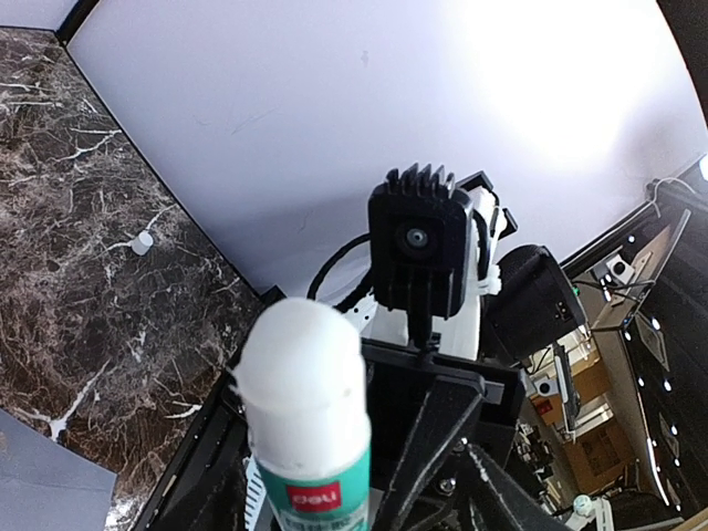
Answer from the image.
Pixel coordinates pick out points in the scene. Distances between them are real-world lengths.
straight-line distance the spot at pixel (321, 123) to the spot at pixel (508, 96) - 316 mm
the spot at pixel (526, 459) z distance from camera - 2863 mm
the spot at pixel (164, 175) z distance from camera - 667 mm
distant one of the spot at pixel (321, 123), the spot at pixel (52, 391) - the spot at pixel (321, 123)
